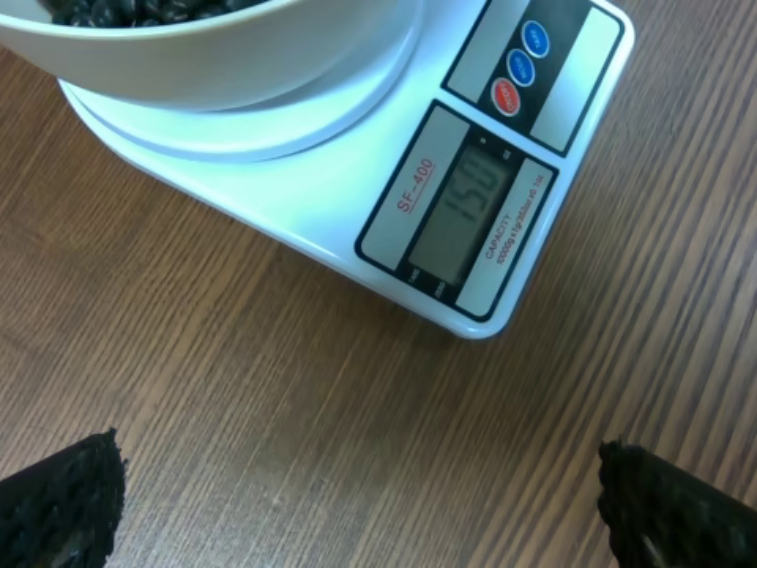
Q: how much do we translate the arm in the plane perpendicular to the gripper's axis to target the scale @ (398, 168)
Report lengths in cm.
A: Approximately 1.0 centimeters to the right and 2.8 centimeters up.
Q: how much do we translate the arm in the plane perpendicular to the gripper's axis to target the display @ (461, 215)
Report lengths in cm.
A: Approximately 3.3 centimeters to the right and 1.2 centimeters up.
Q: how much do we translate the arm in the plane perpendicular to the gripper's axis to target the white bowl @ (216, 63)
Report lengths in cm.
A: Approximately 3.6 centimeters to the left and 6.6 centimeters up.
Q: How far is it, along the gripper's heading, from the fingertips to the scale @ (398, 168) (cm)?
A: That'd be 11.6 centimeters.
